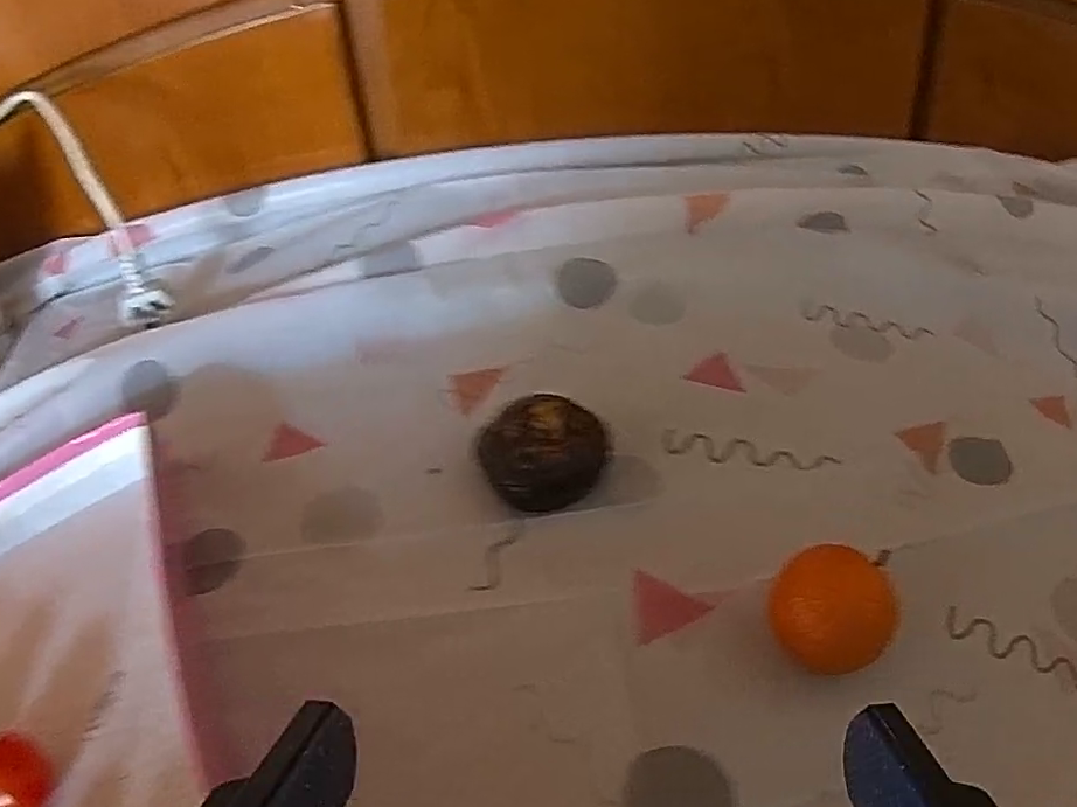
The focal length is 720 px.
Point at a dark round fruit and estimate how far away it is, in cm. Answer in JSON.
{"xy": [542, 453], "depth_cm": 24.3}
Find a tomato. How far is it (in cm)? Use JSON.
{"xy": [9, 776], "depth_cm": 15.5}
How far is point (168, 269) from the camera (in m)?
0.395
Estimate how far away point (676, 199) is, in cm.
34.3
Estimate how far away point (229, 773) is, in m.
0.181
